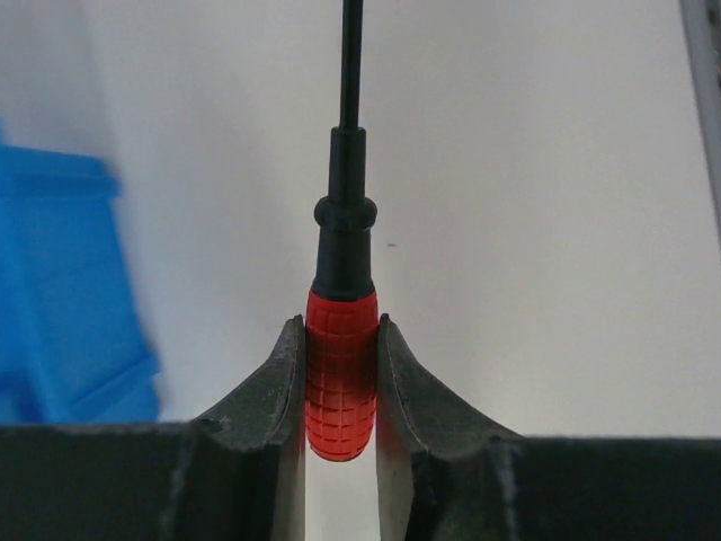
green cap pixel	no green cap in this image
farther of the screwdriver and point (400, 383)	screwdriver
